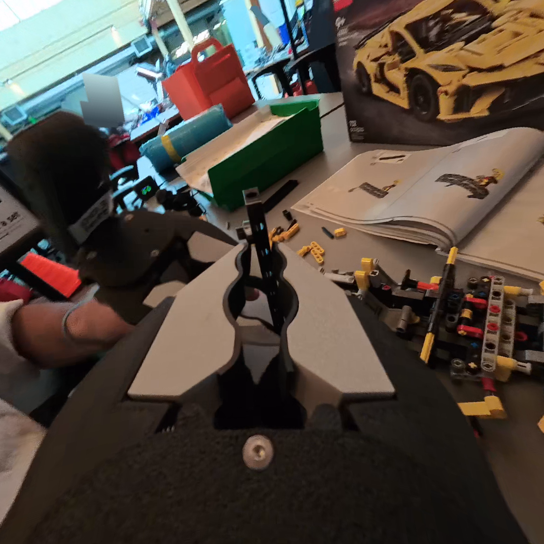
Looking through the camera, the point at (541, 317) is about 191 mm away.
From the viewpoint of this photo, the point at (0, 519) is 189 mm away.
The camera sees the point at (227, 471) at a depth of 47 mm.
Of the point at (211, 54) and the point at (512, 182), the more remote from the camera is the point at (211, 54).
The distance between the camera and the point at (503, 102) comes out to 342 mm.
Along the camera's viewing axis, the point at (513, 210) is 288 mm out.
